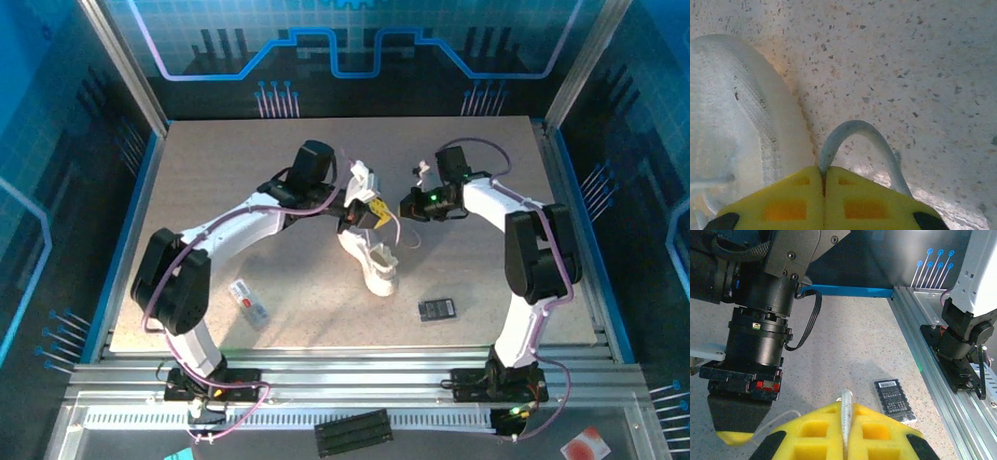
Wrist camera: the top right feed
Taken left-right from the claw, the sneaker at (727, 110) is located 7.2 centimeters to the left.
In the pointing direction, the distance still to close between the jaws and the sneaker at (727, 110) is 10.9 centimeters.
